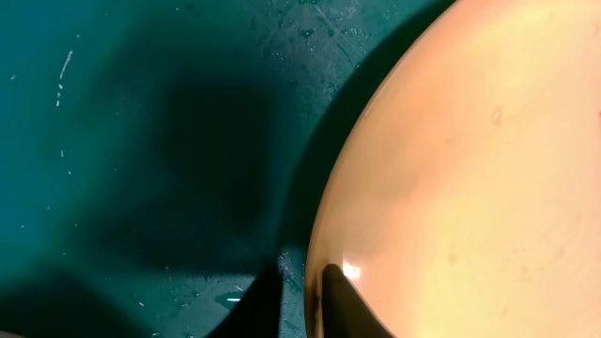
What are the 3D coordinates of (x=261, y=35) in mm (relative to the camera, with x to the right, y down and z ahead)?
(-11, -36, 82)

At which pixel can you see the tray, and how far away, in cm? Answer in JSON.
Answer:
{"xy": [141, 141], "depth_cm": 8.4}

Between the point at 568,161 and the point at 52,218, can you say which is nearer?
the point at 52,218

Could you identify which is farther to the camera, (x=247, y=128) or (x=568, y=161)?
(x=568, y=161)

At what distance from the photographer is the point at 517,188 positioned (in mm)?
107

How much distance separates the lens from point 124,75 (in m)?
0.079

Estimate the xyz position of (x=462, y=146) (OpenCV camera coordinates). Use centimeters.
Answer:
(5.2, -0.7, 9.8)

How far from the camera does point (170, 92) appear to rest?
3.22 inches

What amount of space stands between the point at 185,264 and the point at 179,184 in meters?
0.026

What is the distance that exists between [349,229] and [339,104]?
3.9 centimetres

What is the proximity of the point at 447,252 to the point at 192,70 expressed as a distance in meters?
0.102

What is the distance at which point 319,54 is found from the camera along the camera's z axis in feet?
0.280

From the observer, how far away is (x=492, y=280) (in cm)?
11.5

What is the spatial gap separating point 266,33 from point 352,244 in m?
0.069

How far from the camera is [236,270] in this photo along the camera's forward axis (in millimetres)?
98

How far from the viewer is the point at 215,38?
0.263 ft

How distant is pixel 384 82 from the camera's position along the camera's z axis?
0.293 ft
